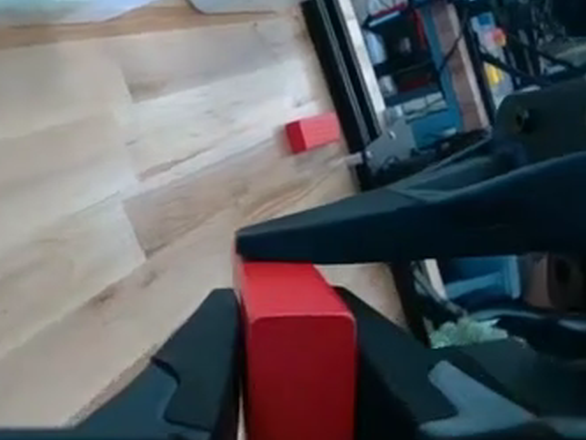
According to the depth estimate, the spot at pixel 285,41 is 0.57 metres from the camera.
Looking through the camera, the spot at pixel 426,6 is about 1.56 metres away.
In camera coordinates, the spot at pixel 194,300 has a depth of 0.36 metres.
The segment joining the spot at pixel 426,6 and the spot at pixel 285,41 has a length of 1.13 metres.
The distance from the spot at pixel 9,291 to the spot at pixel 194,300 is 0.13 metres.
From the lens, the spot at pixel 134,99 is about 0.35 metres away.
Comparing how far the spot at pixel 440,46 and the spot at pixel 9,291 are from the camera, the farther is the spot at pixel 440,46.
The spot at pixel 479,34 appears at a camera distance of 1.69 metres.
